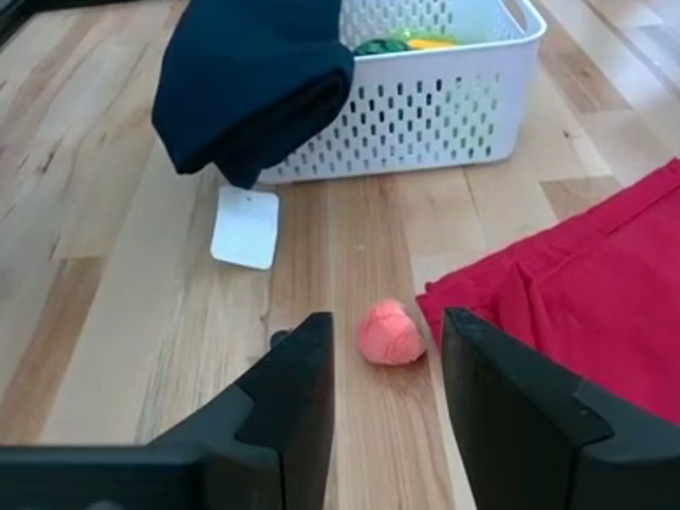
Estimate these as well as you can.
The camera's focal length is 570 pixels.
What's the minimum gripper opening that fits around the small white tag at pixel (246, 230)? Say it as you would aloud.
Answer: three centimetres
